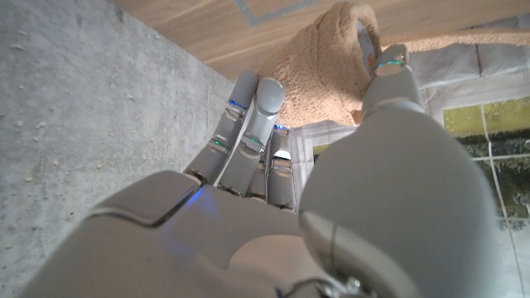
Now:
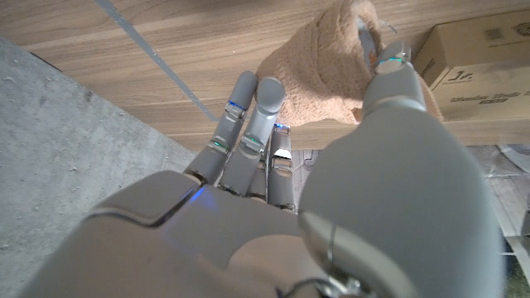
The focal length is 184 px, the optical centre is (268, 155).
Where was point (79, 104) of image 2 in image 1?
[114, 25]
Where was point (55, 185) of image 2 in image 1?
[119, 112]
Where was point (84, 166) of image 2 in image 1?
[138, 95]
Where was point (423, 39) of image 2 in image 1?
out of view
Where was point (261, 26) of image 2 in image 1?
out of view
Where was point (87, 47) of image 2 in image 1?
out of view
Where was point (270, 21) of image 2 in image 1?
out of view
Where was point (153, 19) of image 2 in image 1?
out of view
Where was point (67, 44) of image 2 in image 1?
out of view
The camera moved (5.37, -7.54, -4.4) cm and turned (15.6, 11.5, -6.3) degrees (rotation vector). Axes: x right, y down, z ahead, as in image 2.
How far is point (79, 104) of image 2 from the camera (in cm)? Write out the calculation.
In image 1: (114, 25)
Lens distortion: small, but non-square pixels can throw off triangulation
Depth by eye ≈ 40.0 cm
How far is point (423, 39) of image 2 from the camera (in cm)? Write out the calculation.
In image 1: out of view, so can't triangulate
Depth by eye ≈ 26.5 cm
